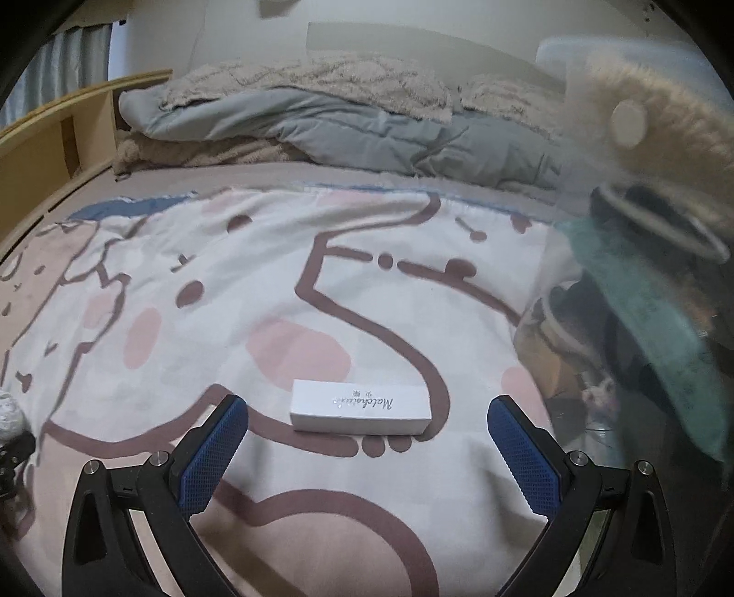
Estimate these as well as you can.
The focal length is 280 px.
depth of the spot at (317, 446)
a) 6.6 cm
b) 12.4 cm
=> b) 12.4 cm
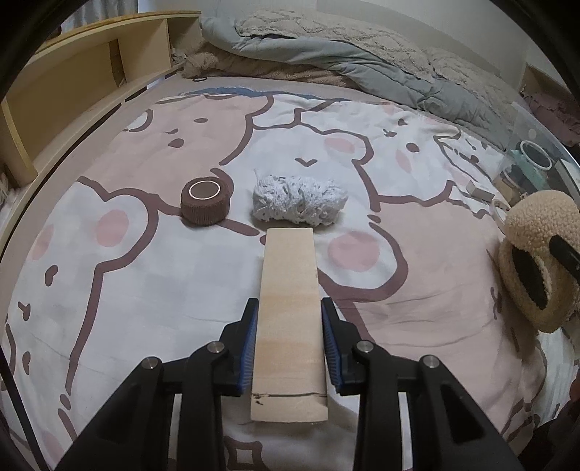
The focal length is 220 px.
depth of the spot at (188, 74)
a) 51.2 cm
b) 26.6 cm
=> a) 51.2 cm
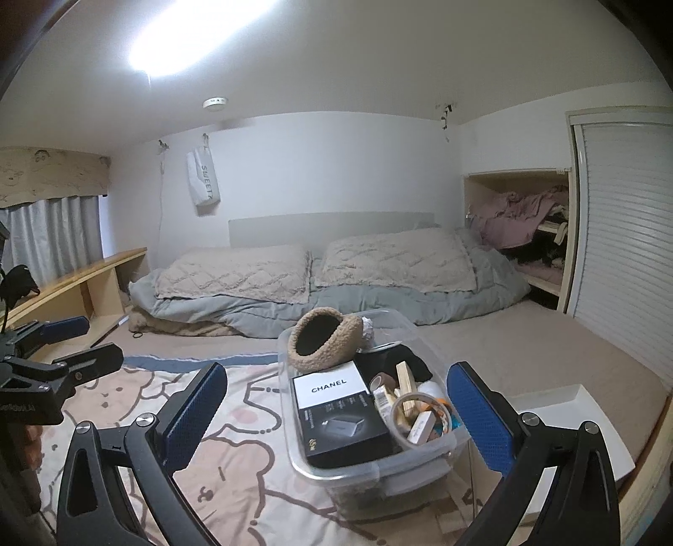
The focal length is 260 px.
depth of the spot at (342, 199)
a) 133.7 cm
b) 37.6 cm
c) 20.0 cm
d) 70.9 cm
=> a) 133.7 cm
